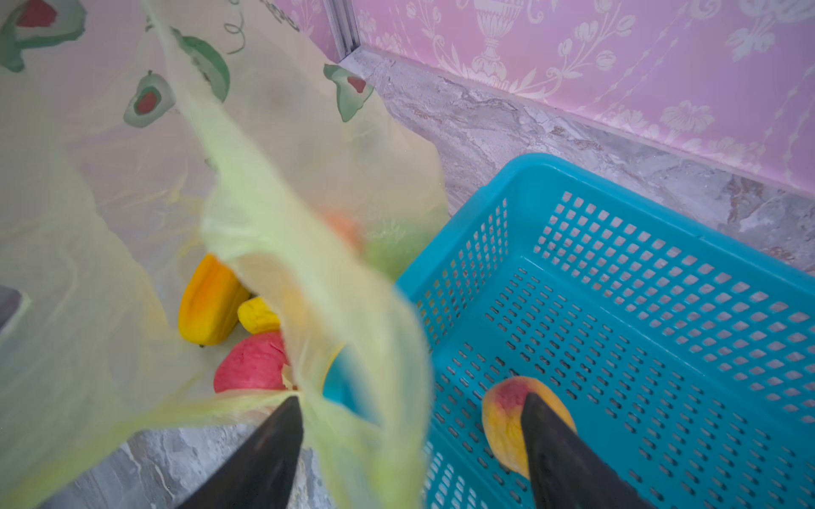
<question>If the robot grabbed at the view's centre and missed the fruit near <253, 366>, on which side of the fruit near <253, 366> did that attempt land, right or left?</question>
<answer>Right</answer>
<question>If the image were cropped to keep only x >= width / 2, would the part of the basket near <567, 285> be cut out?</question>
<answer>No</answer>
